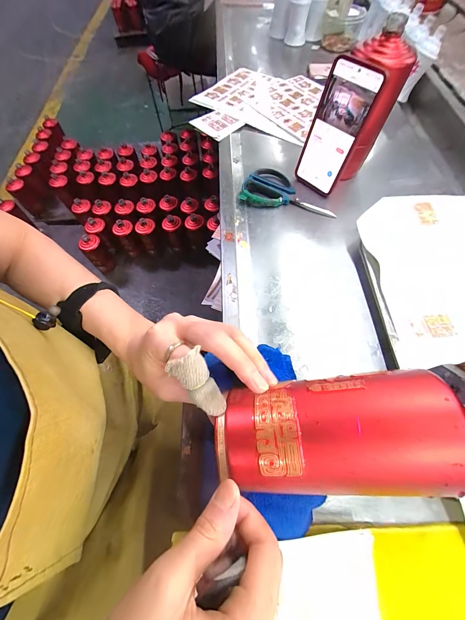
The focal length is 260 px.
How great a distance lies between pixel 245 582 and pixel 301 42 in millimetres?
1167

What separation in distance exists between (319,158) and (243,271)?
0.242 meters

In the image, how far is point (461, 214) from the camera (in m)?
0.405

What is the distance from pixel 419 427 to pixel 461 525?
0.579ft

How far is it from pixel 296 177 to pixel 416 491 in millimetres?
479

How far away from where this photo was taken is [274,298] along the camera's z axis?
369mm

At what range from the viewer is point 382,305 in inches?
13.72

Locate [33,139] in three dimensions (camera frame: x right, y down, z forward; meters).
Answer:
(-1.031, -0.887, 1.320)

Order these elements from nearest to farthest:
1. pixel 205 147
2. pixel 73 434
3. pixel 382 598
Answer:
pixel 73 434 < pixel 382 598 < pixel 205 147

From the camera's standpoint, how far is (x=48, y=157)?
130.3 cm

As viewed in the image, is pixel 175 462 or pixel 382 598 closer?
pixel 382 598

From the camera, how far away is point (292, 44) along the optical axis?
791 millimetres

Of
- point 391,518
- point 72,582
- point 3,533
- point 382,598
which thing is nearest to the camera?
point 3,533

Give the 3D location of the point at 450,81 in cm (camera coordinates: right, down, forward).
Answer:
(50.2, -52.8, 60.2)

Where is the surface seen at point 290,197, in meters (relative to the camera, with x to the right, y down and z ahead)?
(0.100, -0.197, 0.451)

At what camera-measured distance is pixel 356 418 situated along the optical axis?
0.186 metres

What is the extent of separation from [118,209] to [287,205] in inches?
34.25

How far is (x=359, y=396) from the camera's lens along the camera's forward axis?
0.622 ft

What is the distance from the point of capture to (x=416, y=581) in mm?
235

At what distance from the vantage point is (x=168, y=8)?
109.8 centimetres

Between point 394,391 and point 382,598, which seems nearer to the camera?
point 394,391

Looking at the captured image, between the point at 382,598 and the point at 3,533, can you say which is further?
the point at 382,598

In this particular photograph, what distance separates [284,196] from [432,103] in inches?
20.12
